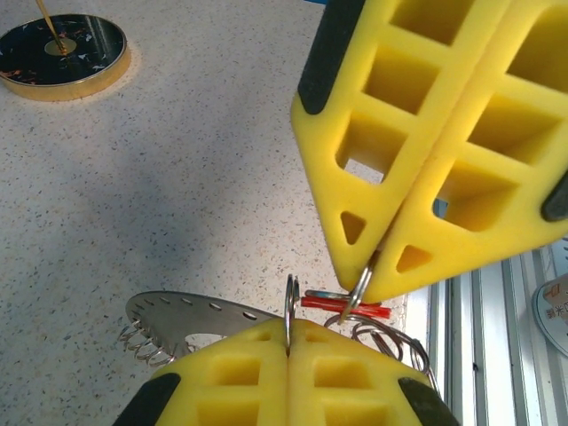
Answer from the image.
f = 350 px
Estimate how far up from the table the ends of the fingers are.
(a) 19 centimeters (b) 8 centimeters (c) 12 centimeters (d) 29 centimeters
a
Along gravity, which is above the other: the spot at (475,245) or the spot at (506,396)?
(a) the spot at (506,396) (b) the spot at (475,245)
b
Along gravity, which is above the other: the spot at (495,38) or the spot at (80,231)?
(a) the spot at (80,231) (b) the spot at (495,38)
b
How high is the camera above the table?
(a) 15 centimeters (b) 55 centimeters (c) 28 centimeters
c
